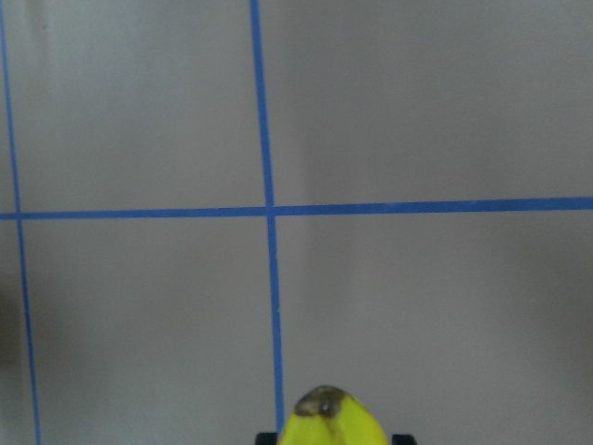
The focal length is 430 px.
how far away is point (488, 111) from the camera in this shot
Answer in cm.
35 cm
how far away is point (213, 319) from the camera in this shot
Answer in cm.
48 cm
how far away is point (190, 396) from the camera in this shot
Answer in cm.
50 cm
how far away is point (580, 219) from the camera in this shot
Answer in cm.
33 cm
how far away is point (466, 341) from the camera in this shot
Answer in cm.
37 cm
